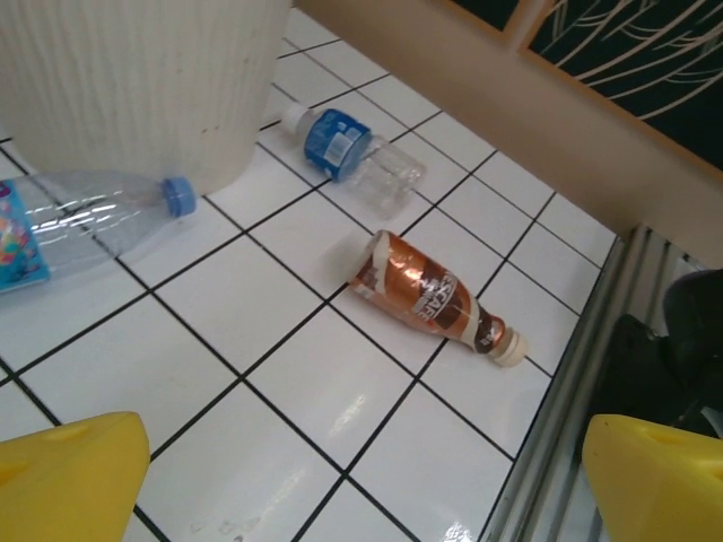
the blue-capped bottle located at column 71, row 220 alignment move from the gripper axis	19.7 cm left / 2.9 cm down
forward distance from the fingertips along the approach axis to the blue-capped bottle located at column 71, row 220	21.4 cm
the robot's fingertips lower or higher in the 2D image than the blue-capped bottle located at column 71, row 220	lower
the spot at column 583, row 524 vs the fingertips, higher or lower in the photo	lower
